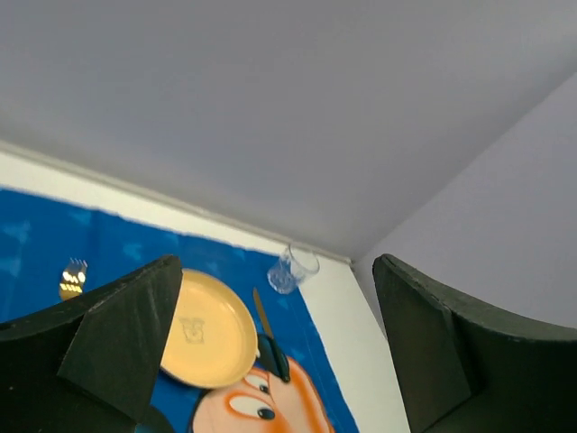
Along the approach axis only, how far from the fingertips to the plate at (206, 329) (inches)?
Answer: About 5.3 inches
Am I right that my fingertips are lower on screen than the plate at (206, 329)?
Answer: No
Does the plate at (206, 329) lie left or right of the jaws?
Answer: Left
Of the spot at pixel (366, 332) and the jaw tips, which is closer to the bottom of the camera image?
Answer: The spot at pixel (366, 332)
